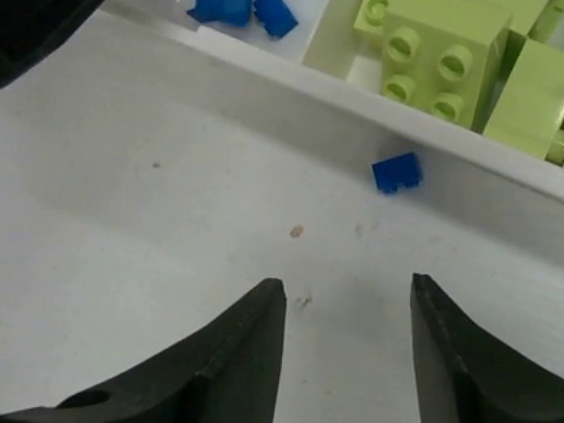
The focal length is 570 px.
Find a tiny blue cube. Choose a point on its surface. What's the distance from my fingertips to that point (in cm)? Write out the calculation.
Where the fingertips would meet: pixel (346, 289), depth ≈ 14.9 cm
Tiny blue cube: pixel (400, 171), depth ≈ 20.2 cm
Ahead = object depth - fingertip depth = 20.2 - 14.9 = 5.3 cm
Right of the fingertips ≈ 1.7 cm
Down from the fingertips ≈ -3.5 cm
Total distance = √(ahead² + right² + down²) = √(5.3² + 1.7² + (-3.5)²) = 6.6 cm
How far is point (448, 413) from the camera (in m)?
0.079
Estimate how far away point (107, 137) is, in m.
0.247
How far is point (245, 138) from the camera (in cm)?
22.7
